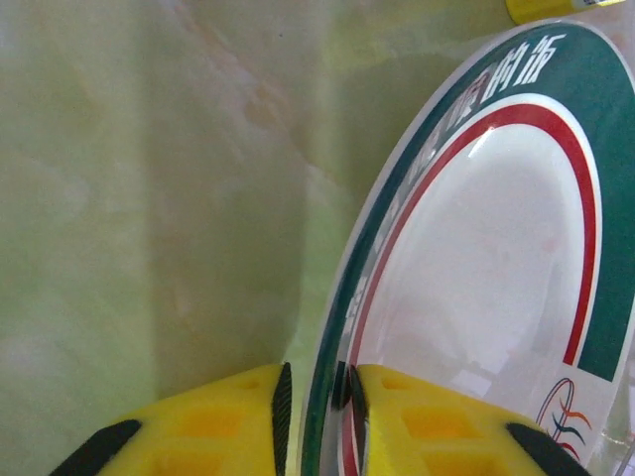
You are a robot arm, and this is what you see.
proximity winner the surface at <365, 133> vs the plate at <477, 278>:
The surface at <365, 133>
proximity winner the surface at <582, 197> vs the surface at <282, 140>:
The surface at <282, 140>
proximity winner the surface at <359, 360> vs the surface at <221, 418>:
The surface at <221, 418>
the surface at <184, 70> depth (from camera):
71 mm
